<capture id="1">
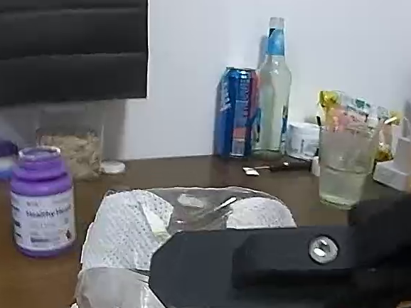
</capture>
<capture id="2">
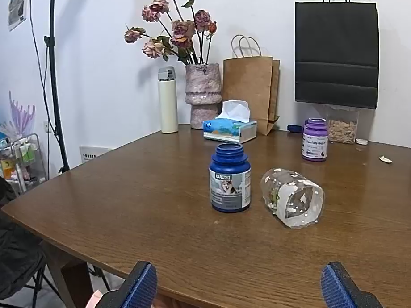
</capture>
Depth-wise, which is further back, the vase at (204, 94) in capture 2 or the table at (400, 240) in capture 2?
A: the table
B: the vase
B
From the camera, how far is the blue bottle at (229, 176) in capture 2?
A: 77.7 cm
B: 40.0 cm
B
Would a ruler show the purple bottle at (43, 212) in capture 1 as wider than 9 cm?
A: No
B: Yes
A
